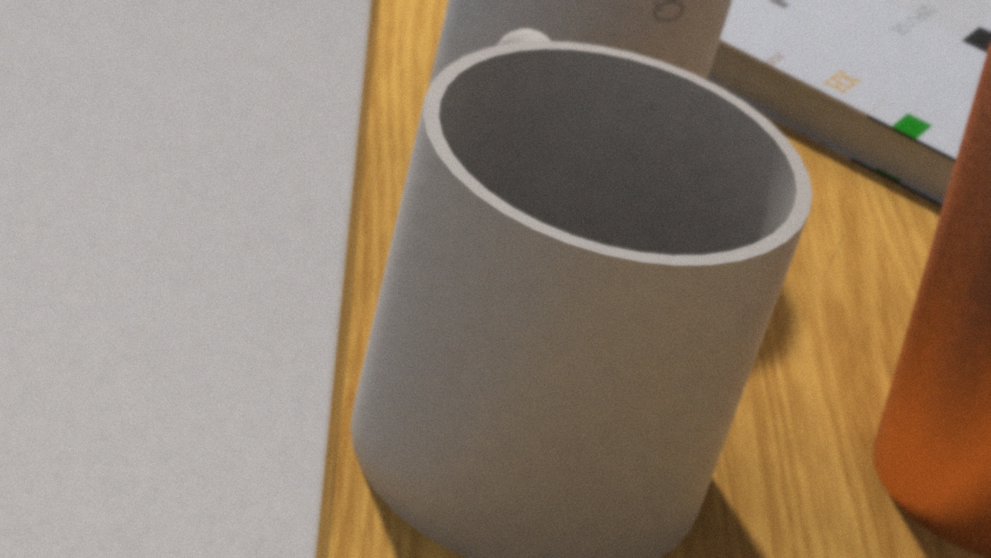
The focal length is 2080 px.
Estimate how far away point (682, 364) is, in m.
0.38
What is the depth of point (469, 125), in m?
0.41
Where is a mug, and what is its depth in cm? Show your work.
Pixel: (557, 332)
Edges: (386, 267), (757, 353)
Size in the image = √((757 − 386)² + (353 − 267)²) = 381 px
Real size ≈ 7.2 cm
Depth = focal length × real size / size in the image = 2080 × 7.2 / 381 = 39.3 cm
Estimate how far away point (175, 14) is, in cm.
226.5
